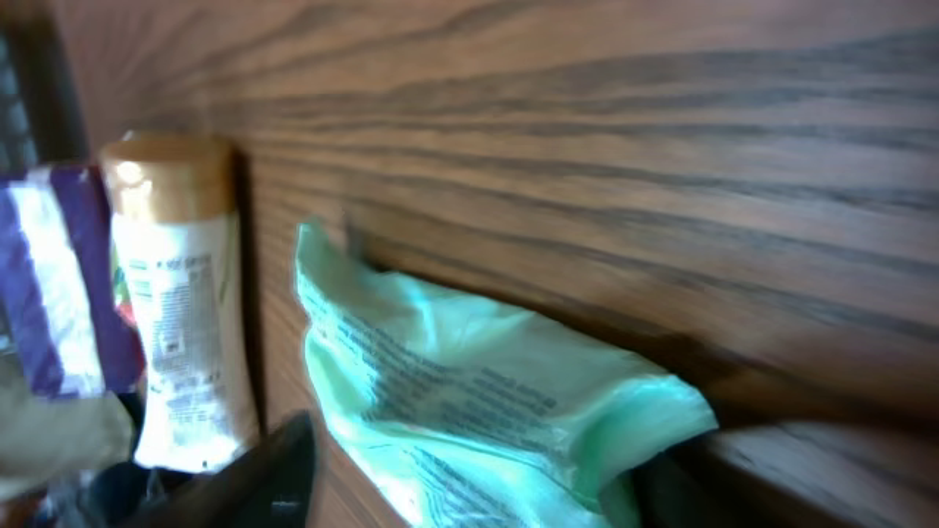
<question>Should the robot move its gripper left or right to line up with the gold cap at pixel x=173, y=176?</question>
<answer>left</answer>
<question>what move in the camera's directions, left/right, up/down and forward/back, gets the gold cap at pixel x=173, y=176 to where the packet at pixel x=484, y=396 is? [cm]</question>
<answer>11.8 right, 6.0 down, 9.0 back</answer>
